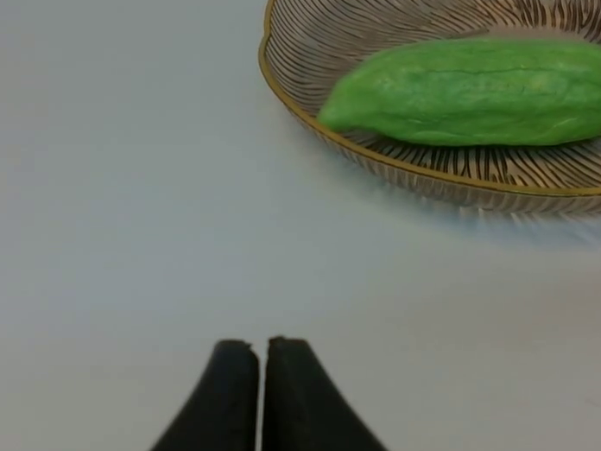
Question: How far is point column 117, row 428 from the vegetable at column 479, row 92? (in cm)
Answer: Approx. 19.1 centimeters

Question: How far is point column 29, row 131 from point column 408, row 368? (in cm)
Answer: Approx. 23.7 centimeters

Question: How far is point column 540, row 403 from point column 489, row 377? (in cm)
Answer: Approx. 1.8 centimeters

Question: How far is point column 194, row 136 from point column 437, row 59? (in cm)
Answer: Approx. 12.9 centimeters

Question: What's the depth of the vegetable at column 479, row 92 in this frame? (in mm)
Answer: Approx. 320 millimeters

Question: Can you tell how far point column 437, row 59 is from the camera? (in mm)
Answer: Approx. 328 millimeters

